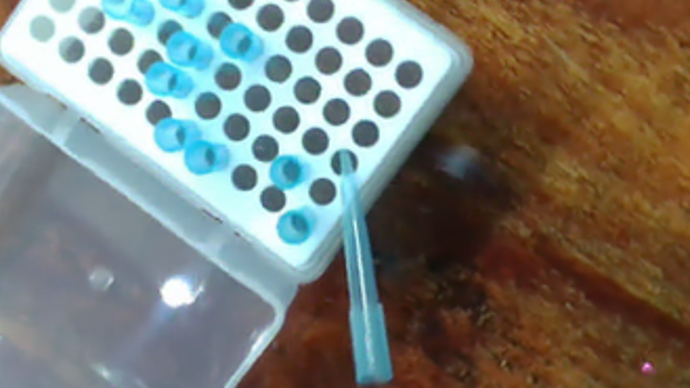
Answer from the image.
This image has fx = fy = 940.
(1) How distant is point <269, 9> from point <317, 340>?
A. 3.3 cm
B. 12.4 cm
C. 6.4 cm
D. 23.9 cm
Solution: B.
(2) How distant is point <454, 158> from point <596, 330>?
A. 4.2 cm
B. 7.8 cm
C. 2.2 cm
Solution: B.
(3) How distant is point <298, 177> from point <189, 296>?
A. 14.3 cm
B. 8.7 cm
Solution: B.
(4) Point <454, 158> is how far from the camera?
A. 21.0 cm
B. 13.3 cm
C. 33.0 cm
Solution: C.
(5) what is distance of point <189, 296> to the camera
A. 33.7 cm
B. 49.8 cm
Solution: A.
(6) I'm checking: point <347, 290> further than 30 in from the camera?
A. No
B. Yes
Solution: A.
